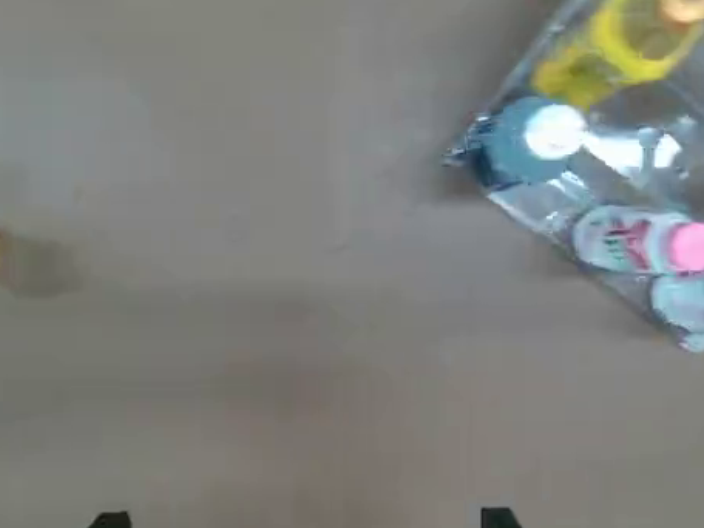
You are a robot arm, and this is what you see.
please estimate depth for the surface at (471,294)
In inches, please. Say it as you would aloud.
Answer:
Twenty-seven inches
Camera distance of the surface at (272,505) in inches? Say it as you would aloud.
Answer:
Twenty-eight inches
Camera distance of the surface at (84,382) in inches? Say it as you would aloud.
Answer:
Twenty-seven inches
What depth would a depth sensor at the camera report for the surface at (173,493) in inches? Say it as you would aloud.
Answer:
Twenty-eight inches
